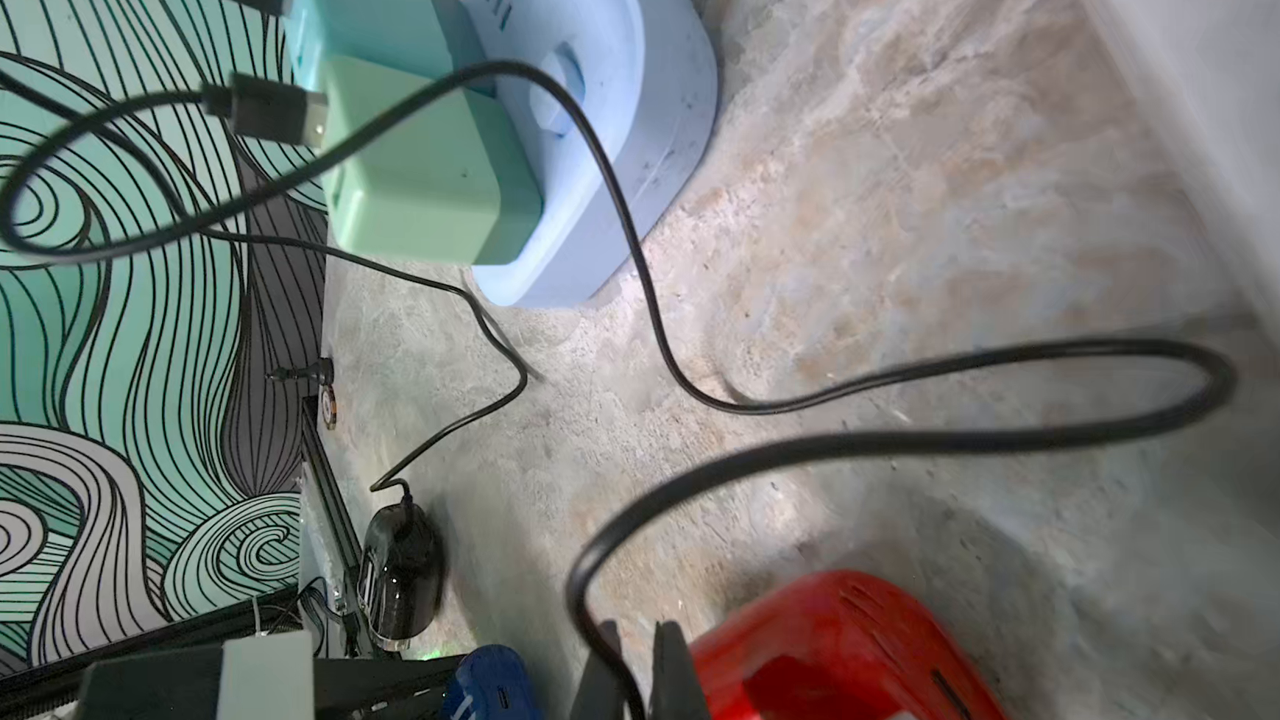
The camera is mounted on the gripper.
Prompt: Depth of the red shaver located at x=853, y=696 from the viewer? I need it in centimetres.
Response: 8.2 centimetres from the camera.

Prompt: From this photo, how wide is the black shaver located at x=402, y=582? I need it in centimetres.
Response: Around 4.9 centimetres, I'd say.

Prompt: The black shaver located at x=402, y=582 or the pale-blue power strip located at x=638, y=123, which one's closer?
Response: It looks like the pale-blue power strip is nearer.

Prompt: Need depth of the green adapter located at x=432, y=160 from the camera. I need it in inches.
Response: It's 4.5 inches away.

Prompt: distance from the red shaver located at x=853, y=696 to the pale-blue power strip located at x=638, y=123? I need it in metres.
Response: They're about 0.112 metres apart.

